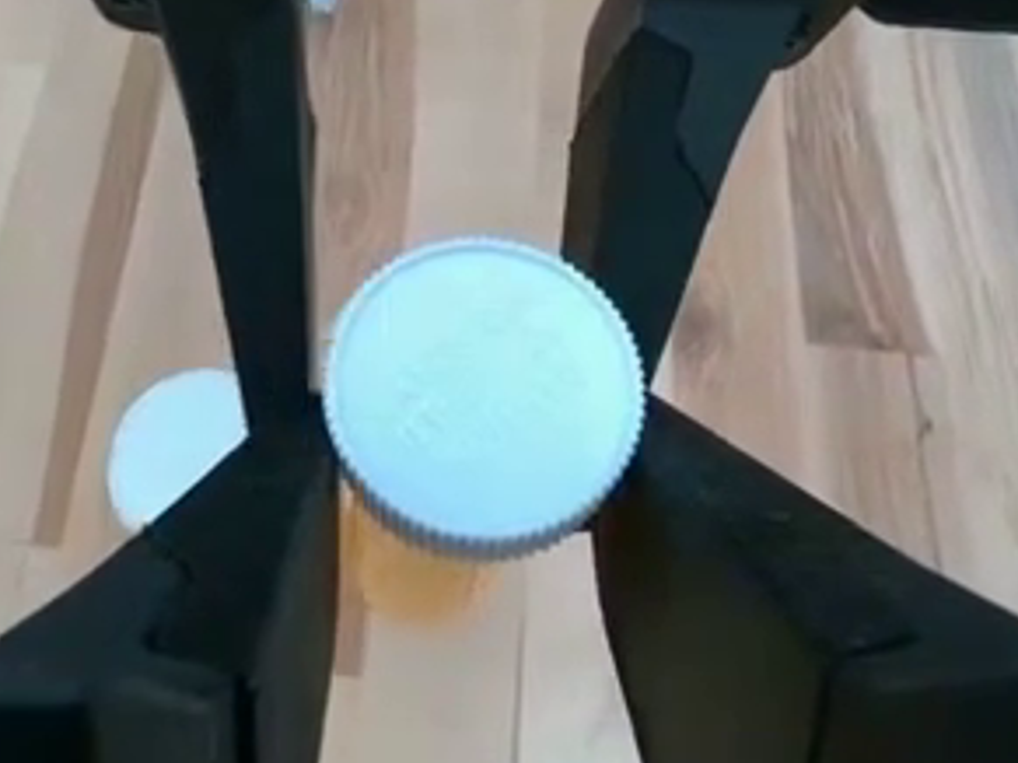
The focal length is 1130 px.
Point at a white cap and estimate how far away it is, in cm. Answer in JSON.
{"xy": [488, 386], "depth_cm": 9.1}
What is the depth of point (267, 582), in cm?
6.8
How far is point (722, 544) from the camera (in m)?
0.075
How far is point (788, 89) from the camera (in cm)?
41.0
